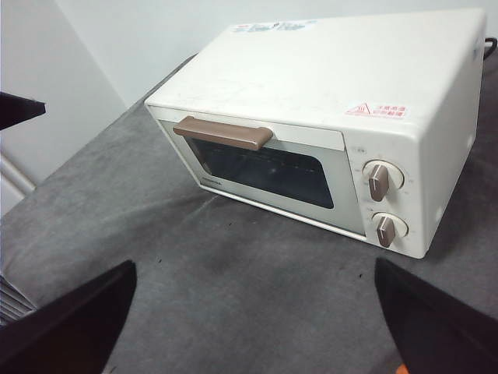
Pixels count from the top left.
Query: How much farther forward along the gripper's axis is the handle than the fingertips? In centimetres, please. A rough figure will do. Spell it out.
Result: twenty-six centimetres
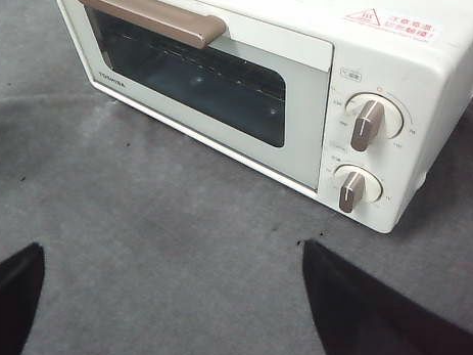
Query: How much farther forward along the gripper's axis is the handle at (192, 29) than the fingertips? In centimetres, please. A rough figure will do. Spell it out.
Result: twenty-three centimetres
